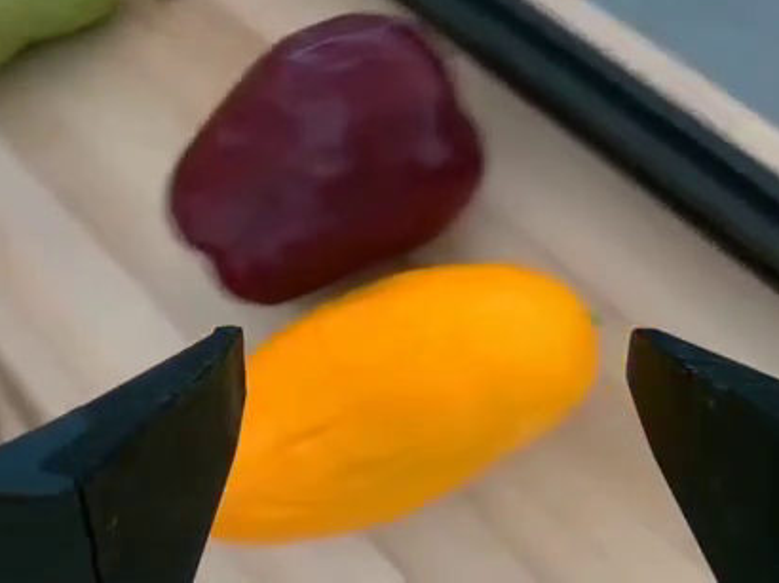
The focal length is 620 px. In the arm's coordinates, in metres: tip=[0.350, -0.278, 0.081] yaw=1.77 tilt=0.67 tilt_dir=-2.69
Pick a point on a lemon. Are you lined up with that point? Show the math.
Lemon: at (403, 395)
Spot straight below the gripper: (462, 363)
Error right in the image ~ -0.013 m
Error up in the image ~ -0.008 m
Image right, in the arm's axes = (cos(yaw), sin(yaw)) = (cos(1.77), sin(1.77)) = (-0.198, 0.980)
Image up, in the arm's axes = (-sin(yaw), cos(yaw)) = (-0.980, -0.198)
Move = error right * image right + error up * image up = -0.013 * (-0.198, 0.980) + (-0.008) * (-0.980, -0.198) = (0.010, -0.011) m
Target = tip + move = (0.350, -0.278) + (0.010, -0.011) = (0.360, -0.289) m
Length of the move = sqrt(0.010**2 + (-0.011)**2) = 0.015 m
Lined up (within 0.02 m)? 0.015 < 0.02, so yes
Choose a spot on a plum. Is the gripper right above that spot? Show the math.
Plum: at (327, 156)
Spot straight below the gripper: (462, 363)
Error right in the image ~ -0.029 m
Error up in the image ~ 0.046 m
Image right, in the arm's axes = (cos(yaw), sin(yaw)) = (cos(1.77), sin(1.77)) = (-0.198, 0.980)
Image up, in the arm's axes = (-sin(yaw), cos(yaw)) = (-0.980, -0.198)
Move = error right * image right + error up * image up = -0.029 * (-0.198, 0.980) + 0.046 * (-0.980, -0.198) = (-0.039, -0.038) m
Target = tip + move = (0.350, -0.278) + (-0.039, -0.038) = (0.311, -0.316) m
Length of the move = sqrt((-0.039)**2 + (-0.038)**2) = 0.054 m
Lined up (within 0.02 m)? 0.054 >= 0.02, so no
